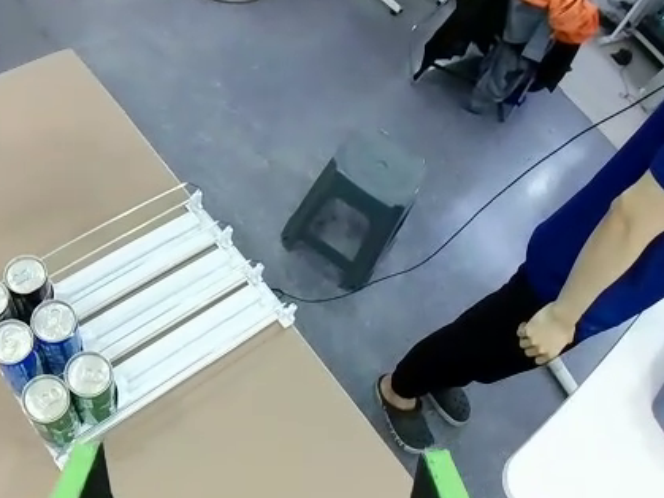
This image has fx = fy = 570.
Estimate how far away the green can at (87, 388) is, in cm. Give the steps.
Real span ≈ 4.6 cm
Edges: (72, 393), (113, 380)
Apparent span = √((113 - 72)² + (393 - 380)²) = 43 px
Depth = focal length · real span / apparent span = 570 · 4.6 / 43 = 61.0 cm
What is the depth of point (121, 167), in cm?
88.3
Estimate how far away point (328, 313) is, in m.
1.860
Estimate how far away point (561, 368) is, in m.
1.887
